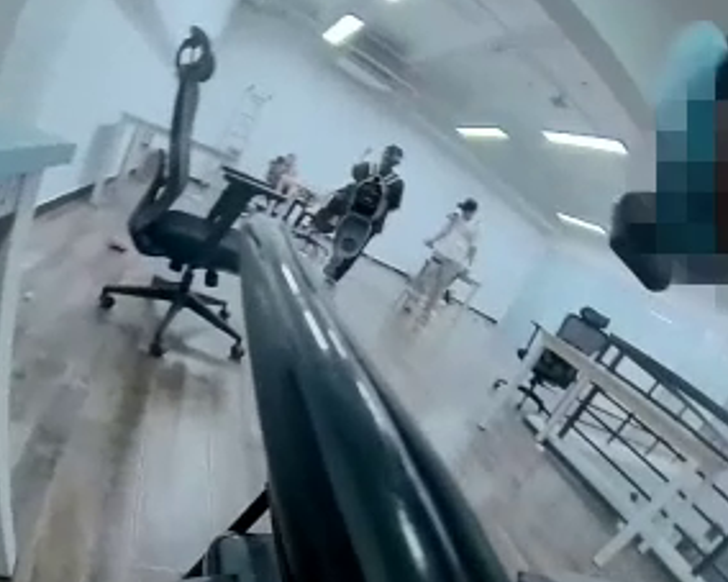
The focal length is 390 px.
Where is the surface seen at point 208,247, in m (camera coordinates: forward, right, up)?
(1.476, -0.594, 0.181)

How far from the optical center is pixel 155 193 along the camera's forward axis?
4.961 ft

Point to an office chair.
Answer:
[180,221]

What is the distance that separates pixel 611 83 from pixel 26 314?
3069 millimetres

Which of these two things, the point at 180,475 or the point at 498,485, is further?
the point at 498,485

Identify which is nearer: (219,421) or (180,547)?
(180,547)

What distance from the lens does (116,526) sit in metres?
0.70

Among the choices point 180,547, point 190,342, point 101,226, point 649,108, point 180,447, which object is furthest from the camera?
point 101,226

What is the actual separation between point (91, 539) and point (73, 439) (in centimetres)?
32.9

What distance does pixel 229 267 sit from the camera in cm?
155.3

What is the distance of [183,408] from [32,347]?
587mm

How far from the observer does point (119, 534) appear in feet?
2.23

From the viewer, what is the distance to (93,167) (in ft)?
10.15

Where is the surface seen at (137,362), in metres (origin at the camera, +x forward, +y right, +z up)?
(1.339, -0.860, -0.239)

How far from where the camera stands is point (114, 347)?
4.445 ft

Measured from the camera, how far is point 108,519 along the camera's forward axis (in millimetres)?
705

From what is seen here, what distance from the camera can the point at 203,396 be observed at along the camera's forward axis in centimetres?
135.0

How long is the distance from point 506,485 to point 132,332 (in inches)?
80.13
